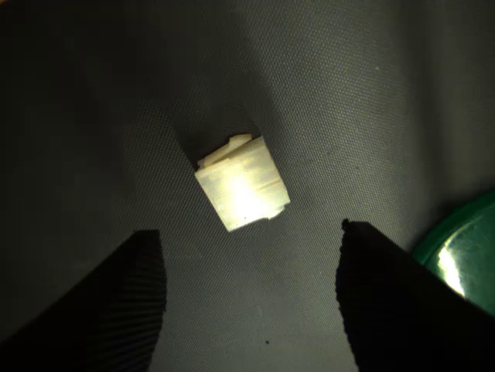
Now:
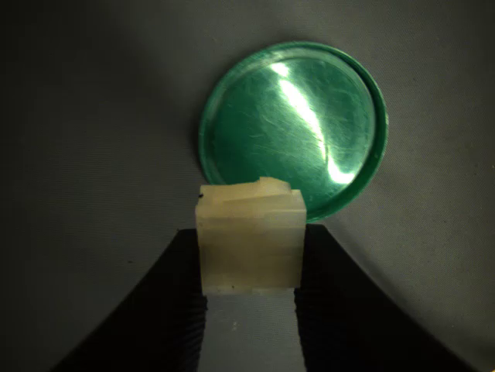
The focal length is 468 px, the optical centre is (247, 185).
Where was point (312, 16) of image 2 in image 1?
out of view
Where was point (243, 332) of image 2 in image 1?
out of view
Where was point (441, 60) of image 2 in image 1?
out of view
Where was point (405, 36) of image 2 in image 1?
out of view
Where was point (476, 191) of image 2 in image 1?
out of view
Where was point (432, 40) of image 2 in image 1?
out of view
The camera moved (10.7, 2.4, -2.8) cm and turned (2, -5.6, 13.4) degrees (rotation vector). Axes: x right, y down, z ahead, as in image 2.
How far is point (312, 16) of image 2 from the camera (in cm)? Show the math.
Same point in image 1: out of view, so can't triangulate
Estimated depth ≈ 20.7 cm
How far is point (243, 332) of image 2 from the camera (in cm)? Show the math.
Same point in image 1: out of view, so can't triangulate
Estimated depth ≈ 24.9 cm
